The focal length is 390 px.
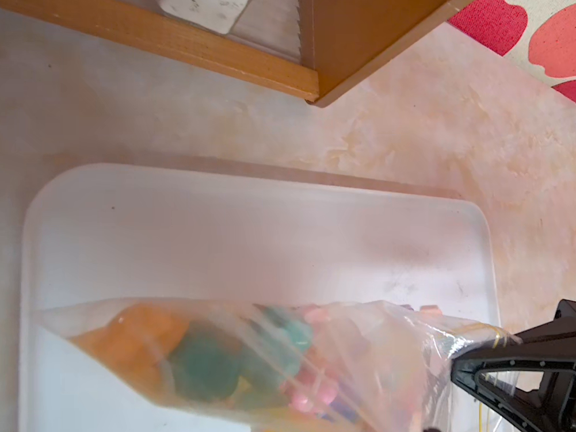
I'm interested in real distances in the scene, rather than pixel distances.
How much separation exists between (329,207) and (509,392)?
0.574 feet

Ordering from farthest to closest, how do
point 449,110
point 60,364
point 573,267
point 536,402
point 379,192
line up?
1. point 573,267
2. point 449,110
3. point 379,192
4. point 60,364
5. point 536,402

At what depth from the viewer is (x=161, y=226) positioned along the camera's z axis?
245 mm

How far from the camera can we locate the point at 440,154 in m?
0.386

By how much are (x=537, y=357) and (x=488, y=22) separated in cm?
44.9

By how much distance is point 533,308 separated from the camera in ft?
1.402

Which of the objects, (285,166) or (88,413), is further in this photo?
(285,166)

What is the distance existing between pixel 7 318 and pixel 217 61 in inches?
6.51

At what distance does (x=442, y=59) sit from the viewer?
16.46 inches

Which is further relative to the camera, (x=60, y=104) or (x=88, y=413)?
(x=60, y=104)

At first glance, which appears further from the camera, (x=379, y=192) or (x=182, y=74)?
(x=379, y=192)

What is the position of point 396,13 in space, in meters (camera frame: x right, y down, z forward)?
(0.064, -0.110, 0.219)

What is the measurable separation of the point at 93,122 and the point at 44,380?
12.5cm

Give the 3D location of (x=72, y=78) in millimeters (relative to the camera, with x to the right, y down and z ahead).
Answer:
(-110, -68, 245)

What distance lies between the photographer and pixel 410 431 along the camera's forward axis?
86 mm

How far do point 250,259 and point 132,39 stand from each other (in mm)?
133

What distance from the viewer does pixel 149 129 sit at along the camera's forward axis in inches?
10.19

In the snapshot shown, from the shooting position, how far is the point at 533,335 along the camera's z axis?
194mm

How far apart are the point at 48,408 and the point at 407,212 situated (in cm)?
26.9

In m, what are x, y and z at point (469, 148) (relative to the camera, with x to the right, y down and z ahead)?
(0.209, -0.074, 0.415)

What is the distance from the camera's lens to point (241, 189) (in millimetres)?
268

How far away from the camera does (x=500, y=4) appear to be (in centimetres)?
44.2

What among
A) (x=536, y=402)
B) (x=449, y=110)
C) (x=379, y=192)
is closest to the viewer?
(x=536, y=402)
